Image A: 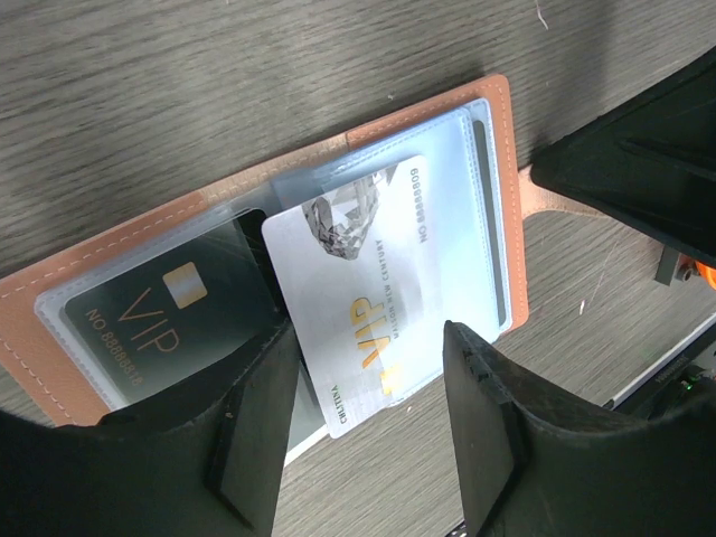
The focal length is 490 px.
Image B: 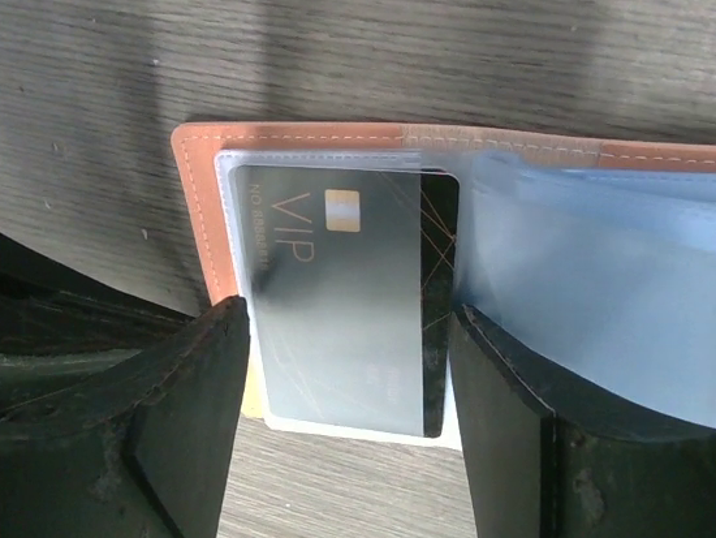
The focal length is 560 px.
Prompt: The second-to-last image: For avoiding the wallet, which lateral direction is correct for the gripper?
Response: right

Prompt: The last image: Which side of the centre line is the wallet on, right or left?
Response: right

